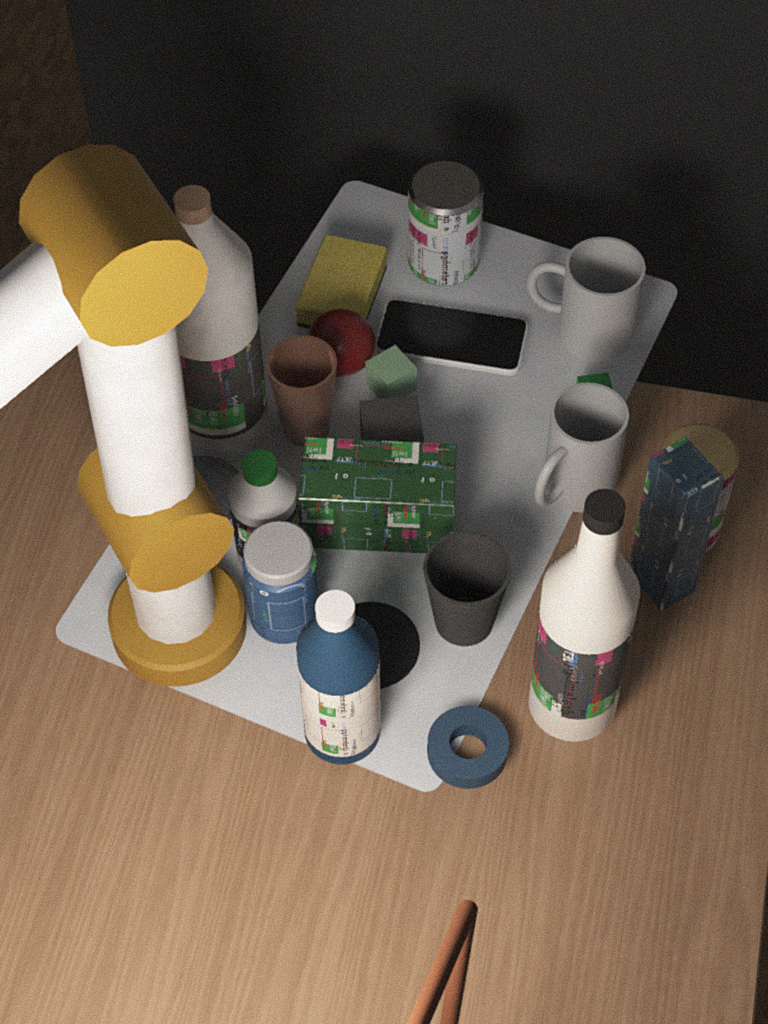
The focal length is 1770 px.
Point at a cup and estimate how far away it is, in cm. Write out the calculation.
Pixel: (303, 372)
Edges: (274, 397), (334, 382)
Span in the image = sqrt((334 - 274)**2 + (397 - 382)**2) = 62 px
Real span ~ 5.8 cm
Distance = focal length * real span / span in the image = 1770 * 5.8 / 62 = 165.6 cm
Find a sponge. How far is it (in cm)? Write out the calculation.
Pixel: (341, 279)
Edges: (309, 274), (374, 299)
Span in the image = sqrt((374 - 309)**2 + (299 - 274)**2) = 70 px
Real span ~ 7.0 cm
Distance = focal length * real span / span in the image = 1770 * 7.0 / 70 = 177.0 cm
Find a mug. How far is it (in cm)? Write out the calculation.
Pixel: (578, 458)
Edges: (571, 510), (594, 383)
Span in the image = sqrt((594 - 571)**2 + (510 - 383)**2) = 129 px
Real span ~ 12.3 cm
Distance = focal length * real span / span in the image = 1770 * 12.3 / 129 = 168.8 cm
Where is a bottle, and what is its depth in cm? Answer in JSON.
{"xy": [221, 340], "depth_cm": 153.1}
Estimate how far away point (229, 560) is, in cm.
161.6
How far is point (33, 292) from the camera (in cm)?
114.8
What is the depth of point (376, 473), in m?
1.572
